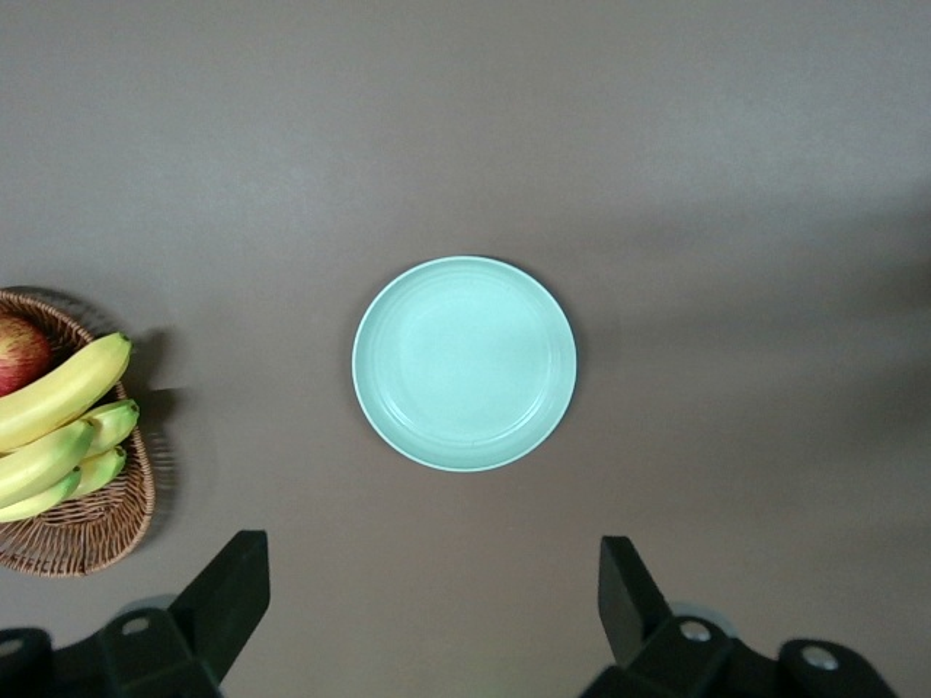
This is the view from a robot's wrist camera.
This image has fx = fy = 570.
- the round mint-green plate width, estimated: 7.8 inches
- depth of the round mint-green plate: 20.3 inches
